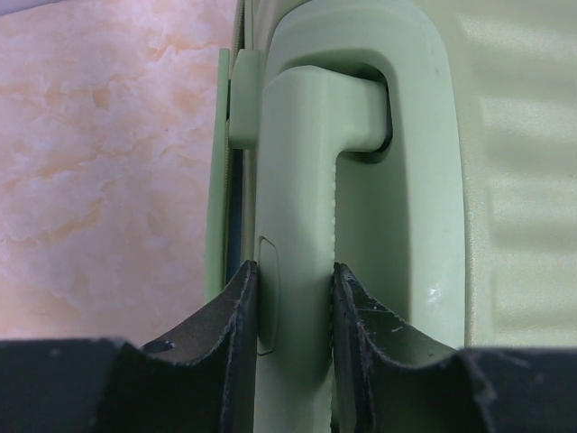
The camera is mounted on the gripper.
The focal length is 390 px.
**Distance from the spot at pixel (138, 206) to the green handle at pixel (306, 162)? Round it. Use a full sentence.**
Measured in 3D, the distance from the green handle at pixel (306, 162) to the spot at pixel (138, 206) is 26cm.

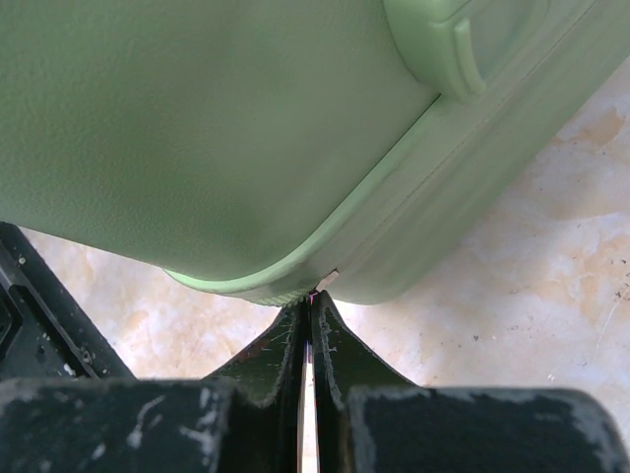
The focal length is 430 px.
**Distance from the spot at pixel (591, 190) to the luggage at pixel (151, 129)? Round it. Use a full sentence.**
Measured in 3D, the distance from the luggage at pixel (151, 129) to the spot at pixel (591, 190) is 20cm.

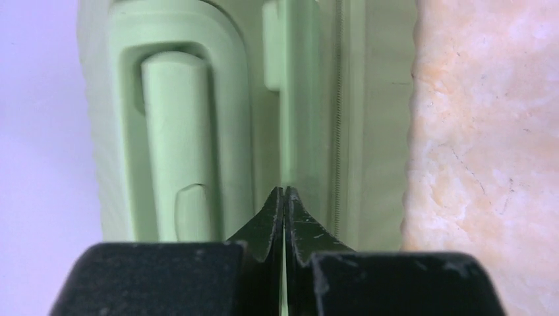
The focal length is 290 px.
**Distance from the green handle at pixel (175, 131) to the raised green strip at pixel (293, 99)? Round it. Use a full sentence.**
Measured in 3D, the distance from the raised green strip at pixel (293, 99) to the green handle at pixel (175, 131) is 6cm.

